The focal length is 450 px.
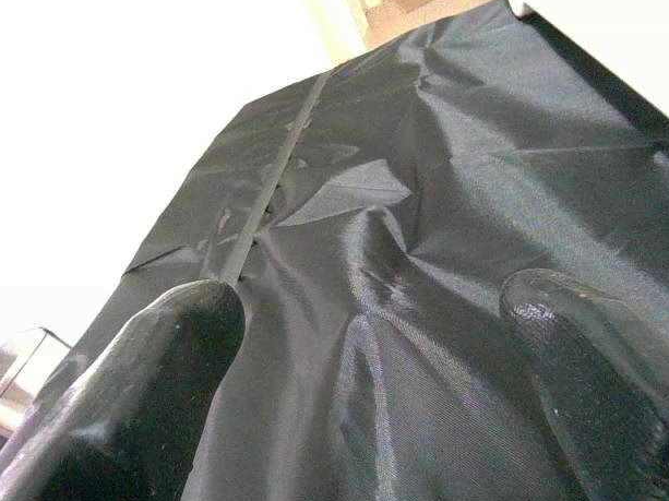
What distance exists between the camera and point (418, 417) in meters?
0.146

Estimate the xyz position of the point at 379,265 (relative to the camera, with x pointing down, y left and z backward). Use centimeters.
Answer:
(0.7, -2.1, -21.3)

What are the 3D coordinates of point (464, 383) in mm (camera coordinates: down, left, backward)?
(44, -43, -148)

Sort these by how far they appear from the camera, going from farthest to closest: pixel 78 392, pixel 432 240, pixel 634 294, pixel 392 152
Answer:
pixel 392 152, pixel 432 240, pixel 634 294, pixel 78 392

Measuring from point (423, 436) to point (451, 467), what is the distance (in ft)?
0.042

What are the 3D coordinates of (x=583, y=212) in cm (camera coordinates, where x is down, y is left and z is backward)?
(-1.6, -10.6, -18.9)

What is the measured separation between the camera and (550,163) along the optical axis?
0.221m

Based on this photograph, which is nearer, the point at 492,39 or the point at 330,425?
the point at 330,425

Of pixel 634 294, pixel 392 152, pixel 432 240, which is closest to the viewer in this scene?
pixel 634 294

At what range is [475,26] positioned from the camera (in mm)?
398

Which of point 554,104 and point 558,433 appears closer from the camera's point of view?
point 558,433

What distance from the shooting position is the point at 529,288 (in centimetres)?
9.0

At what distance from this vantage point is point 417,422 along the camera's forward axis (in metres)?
0.145

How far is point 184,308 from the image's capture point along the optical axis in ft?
0.260

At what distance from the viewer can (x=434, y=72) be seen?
1.176 ft

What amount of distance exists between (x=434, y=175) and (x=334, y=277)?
0.086 metres

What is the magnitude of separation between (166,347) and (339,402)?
10.7 centimetres

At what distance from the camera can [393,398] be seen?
0.508 feet

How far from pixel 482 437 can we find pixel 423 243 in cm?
9.9

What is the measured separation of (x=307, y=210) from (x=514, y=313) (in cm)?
20.1

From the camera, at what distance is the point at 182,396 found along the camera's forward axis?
0.071 m

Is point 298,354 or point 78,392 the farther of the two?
point 298,354

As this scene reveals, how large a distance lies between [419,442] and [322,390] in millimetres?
45
